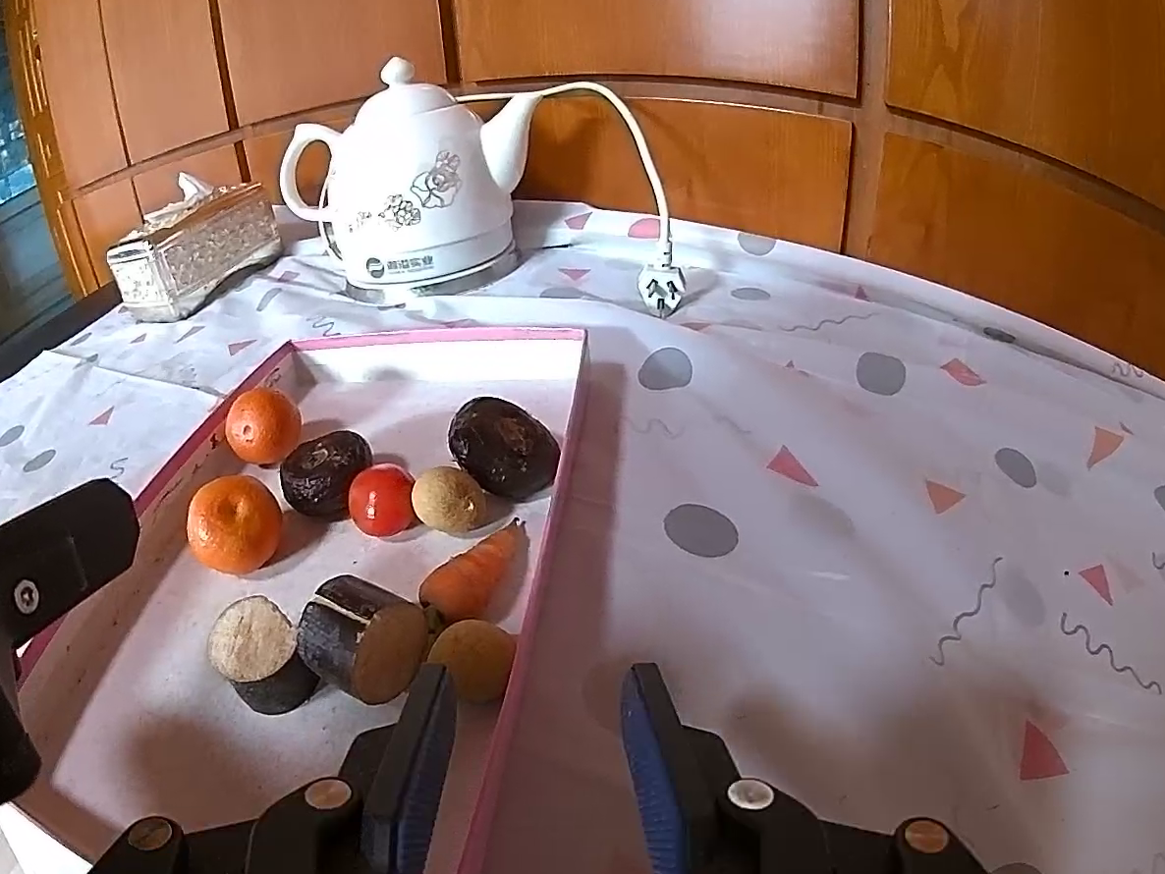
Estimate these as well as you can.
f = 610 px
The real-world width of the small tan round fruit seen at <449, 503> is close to 3 cm.
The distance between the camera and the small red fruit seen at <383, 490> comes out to 23 cm.
